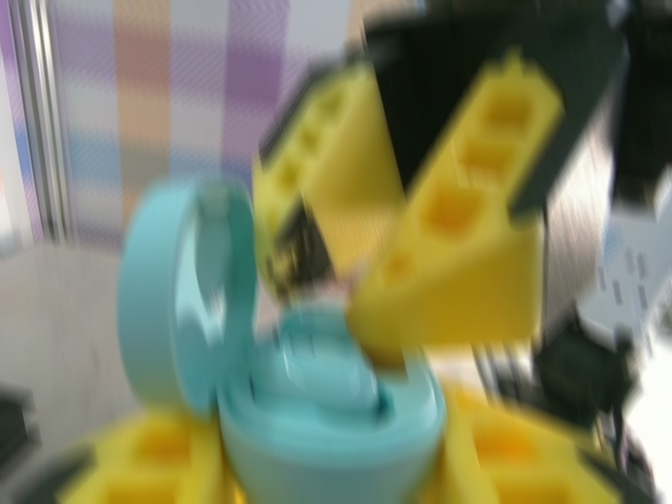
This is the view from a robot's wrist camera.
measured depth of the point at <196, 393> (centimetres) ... 6.6
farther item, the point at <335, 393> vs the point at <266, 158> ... point at <266, 158>
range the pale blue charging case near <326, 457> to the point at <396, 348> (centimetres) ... 3.2
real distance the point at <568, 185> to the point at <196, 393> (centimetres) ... 6.9
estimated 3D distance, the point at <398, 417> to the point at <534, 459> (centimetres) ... 2.2
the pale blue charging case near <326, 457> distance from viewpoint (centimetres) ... 5.3
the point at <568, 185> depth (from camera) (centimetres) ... 6.7
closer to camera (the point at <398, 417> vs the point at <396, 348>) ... point at <398, 417>
